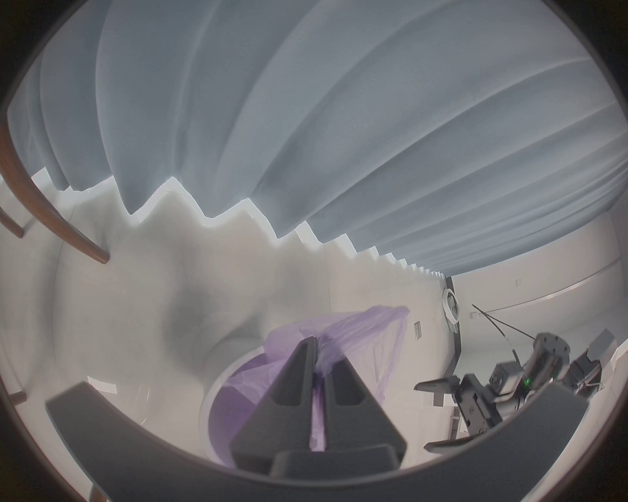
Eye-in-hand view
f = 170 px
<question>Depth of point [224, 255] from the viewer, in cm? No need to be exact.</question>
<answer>42 cm</answer>
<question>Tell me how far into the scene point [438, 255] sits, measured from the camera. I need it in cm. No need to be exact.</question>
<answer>94 cm</answer>
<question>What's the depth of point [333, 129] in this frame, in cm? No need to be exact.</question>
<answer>23 cm</answer>
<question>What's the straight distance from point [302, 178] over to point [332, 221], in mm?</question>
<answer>196 mm</answer>
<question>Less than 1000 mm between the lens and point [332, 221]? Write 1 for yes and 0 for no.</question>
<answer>1</answer>
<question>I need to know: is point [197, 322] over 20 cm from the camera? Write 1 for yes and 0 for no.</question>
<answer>1</answer>
